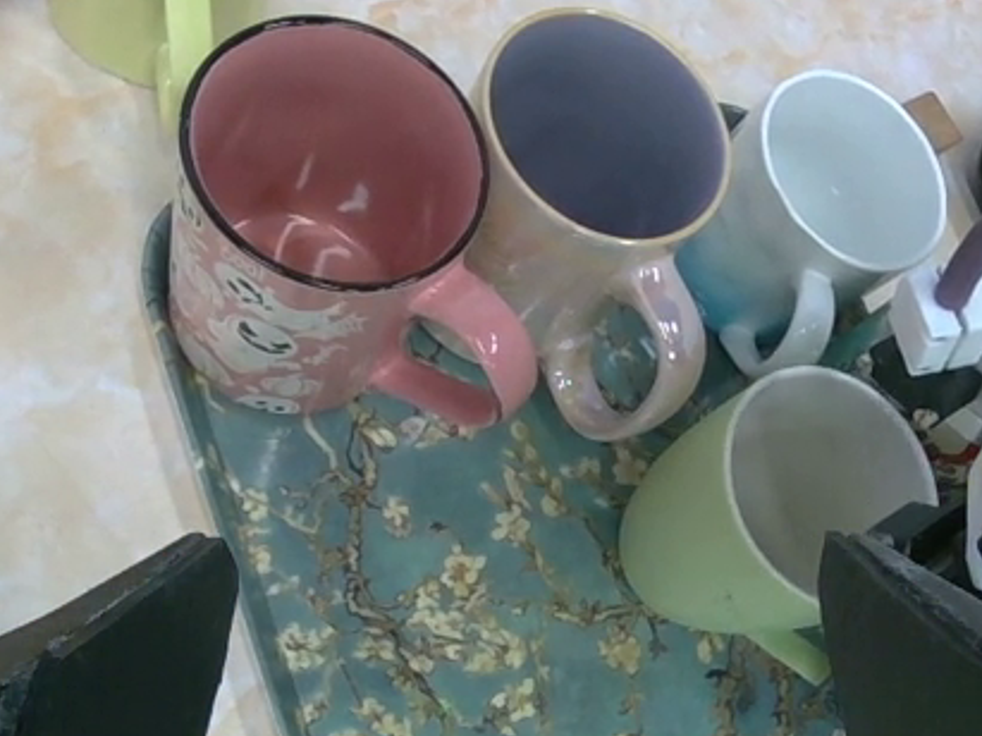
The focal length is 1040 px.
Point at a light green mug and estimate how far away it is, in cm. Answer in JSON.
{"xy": [799, 464], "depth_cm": 37.7}
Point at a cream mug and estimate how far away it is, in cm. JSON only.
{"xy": [600, 123], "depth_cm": 37.0}
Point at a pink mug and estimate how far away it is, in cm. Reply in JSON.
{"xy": [326, 130], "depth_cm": 33.5}
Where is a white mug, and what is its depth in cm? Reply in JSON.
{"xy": [770, 290], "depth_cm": 40.8}
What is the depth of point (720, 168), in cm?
33.5
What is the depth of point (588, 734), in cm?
38.6
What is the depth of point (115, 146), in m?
0.393
